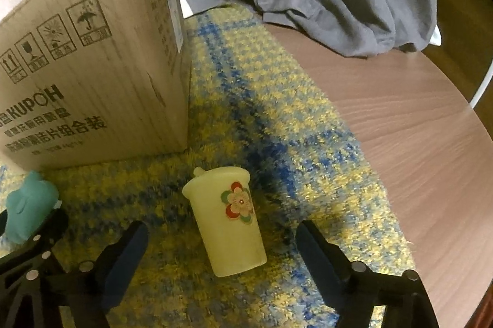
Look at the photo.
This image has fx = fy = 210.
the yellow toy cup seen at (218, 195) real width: 3.2 cm.
